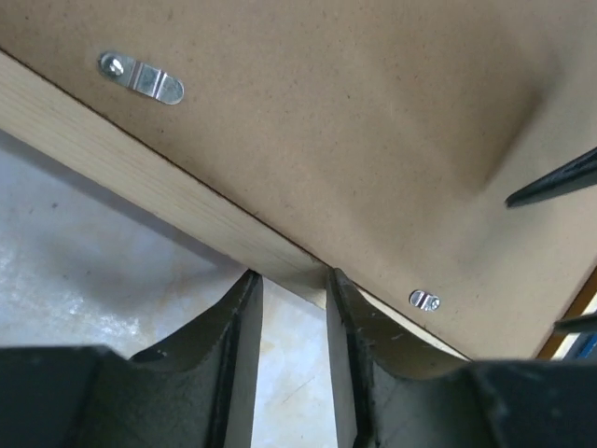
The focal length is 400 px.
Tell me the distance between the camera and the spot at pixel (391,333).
0.086 metres or so.

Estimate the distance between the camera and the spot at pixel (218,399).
It's 0.068 metres away.

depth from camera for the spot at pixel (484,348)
Somewhere near 0.238 metres.

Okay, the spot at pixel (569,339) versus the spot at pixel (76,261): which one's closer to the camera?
The nearer one is the spot at pixel (76,261).

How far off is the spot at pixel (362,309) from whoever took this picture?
Close to 0.101 metres.

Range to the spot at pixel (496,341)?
The depth is 0.242 metres.

